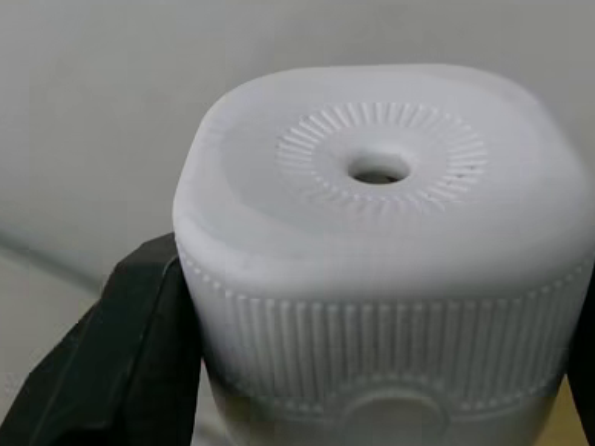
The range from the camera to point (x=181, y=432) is 7.7 cm.
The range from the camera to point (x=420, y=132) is 8.7 cm.
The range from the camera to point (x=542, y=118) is 8.7 cm.
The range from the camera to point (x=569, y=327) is 7.5 cm.
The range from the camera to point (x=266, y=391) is 7.5 cm.
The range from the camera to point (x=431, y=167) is 7.9 cm.
